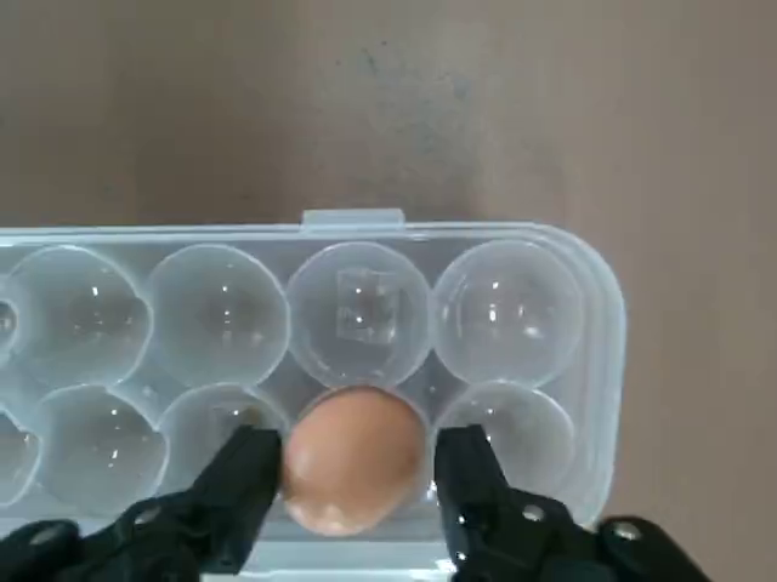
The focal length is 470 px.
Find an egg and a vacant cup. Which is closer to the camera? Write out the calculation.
Egg: at (355, 451), depth ≈ 13.9 cm
Vacant cup: at (357, 296), depth ≈ 16.2 cm
Comparison: 13.9 < 16.2
Closer: egg
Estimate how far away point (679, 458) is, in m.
0.19
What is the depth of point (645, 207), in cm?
17.1
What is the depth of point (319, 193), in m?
0.17
